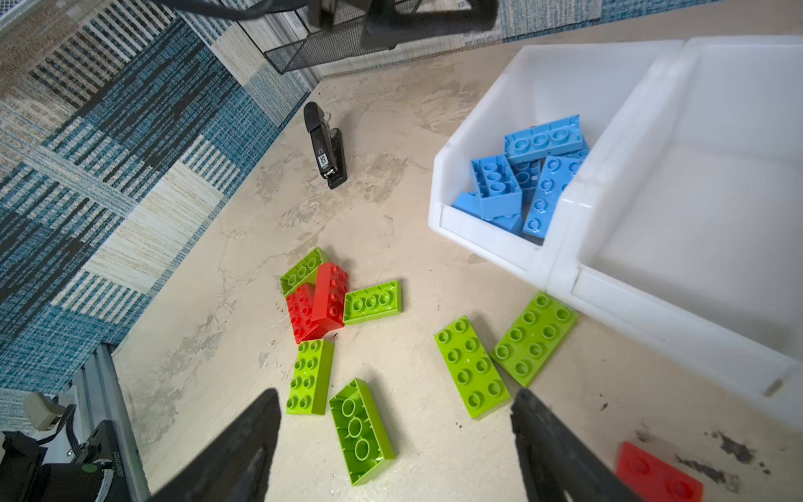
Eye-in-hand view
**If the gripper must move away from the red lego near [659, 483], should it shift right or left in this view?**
Left.

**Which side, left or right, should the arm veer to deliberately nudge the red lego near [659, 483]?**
Right.

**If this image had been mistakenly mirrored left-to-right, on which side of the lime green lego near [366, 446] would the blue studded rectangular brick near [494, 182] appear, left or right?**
Left.

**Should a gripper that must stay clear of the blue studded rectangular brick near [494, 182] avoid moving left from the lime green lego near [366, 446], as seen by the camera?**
No.

